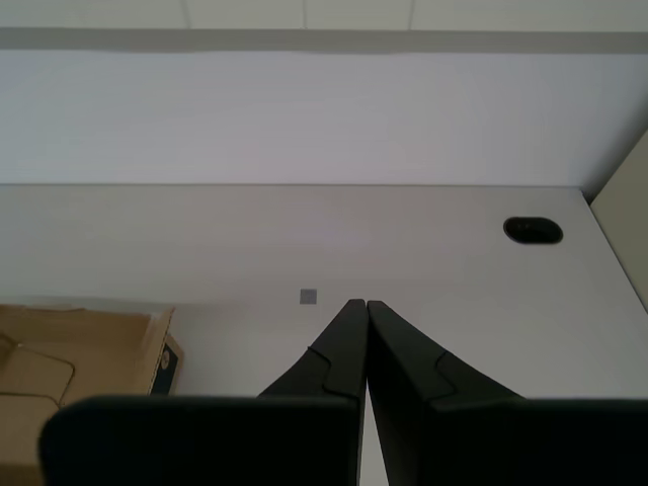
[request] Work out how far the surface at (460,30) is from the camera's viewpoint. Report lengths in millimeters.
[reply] I'd estimate 463 millimeters.
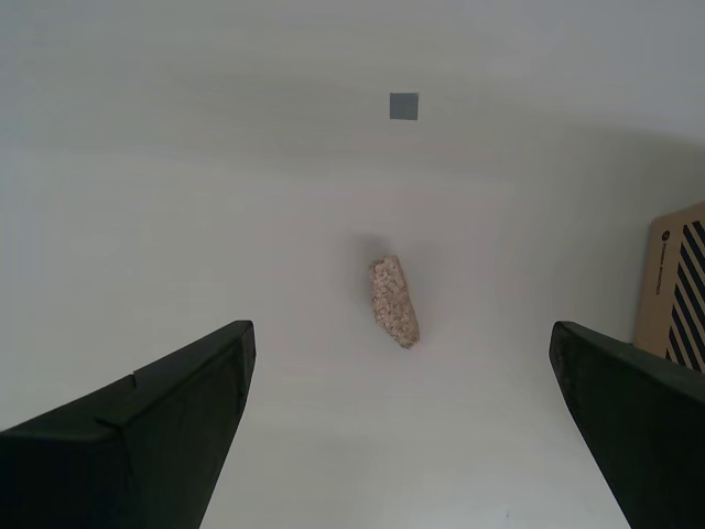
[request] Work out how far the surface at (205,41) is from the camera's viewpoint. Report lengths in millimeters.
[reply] I'd estimate 344 millimeters.
